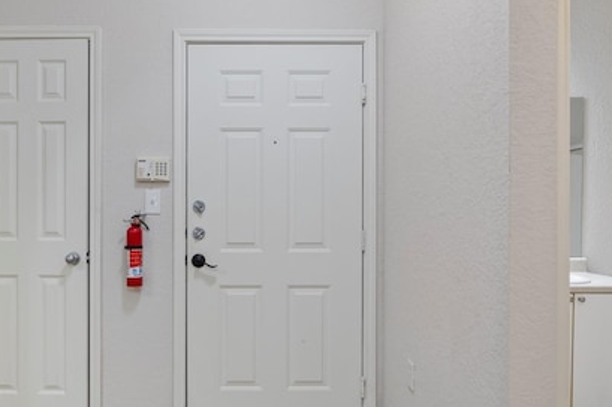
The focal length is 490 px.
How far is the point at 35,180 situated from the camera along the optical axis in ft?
7.86

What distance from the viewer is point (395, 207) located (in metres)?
2.41

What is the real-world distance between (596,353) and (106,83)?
3000 mm

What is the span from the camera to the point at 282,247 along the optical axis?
2.55 m

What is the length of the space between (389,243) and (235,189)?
83 centimetres

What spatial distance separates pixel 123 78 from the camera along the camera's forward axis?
2496 mm

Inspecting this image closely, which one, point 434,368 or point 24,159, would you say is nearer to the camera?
point 434,368

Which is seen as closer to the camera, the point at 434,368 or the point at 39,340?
the point at 434,368

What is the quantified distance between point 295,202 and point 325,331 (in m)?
0.70

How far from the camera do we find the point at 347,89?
263cm

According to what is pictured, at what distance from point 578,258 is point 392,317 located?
1667mm

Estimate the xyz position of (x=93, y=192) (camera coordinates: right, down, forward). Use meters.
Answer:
(-1.10, -0.06, 2.42)

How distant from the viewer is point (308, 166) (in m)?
2.59

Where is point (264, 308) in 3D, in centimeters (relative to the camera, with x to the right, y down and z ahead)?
(-22, 56, 252)

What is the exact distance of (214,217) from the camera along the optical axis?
2517 mm

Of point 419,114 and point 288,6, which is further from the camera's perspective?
point 288,6

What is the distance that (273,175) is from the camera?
8.41 feet

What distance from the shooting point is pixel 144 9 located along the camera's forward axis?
2.53 meters

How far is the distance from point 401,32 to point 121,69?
140cm

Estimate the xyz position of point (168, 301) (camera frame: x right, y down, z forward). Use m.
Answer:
(-0.72, 0.51, 2.45)

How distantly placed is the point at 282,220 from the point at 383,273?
60cm
